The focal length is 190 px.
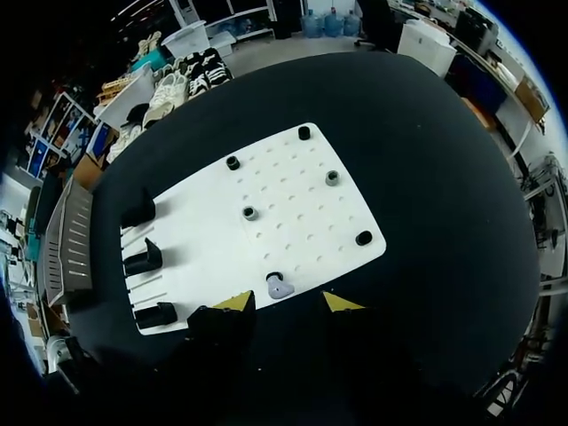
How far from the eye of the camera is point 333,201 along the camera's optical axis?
163mm

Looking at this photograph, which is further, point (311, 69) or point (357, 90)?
point (311, 69)

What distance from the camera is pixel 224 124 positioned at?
0.715 ft

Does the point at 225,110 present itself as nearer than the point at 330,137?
No

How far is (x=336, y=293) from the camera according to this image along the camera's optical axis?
15.1 cm

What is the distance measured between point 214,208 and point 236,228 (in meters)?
0.034

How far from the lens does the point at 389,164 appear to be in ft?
0.573

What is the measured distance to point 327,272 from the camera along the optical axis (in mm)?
150

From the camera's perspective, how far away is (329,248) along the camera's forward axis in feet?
0.506

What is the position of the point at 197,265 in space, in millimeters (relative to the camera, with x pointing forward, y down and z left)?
(164, 42, 88)

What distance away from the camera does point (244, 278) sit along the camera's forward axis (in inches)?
6.16

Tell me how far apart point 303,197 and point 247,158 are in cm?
7.5

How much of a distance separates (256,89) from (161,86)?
0.754 meters

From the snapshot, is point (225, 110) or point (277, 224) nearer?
point (277, 224)

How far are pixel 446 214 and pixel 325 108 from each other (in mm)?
195

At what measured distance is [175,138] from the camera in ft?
0.750

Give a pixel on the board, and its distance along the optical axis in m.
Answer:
(303, 195), 0.168 m

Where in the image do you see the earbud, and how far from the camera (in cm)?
(280, 287), 11.8 cm

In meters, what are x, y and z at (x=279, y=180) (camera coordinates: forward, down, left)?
(0.175, -0.040, 0.008)
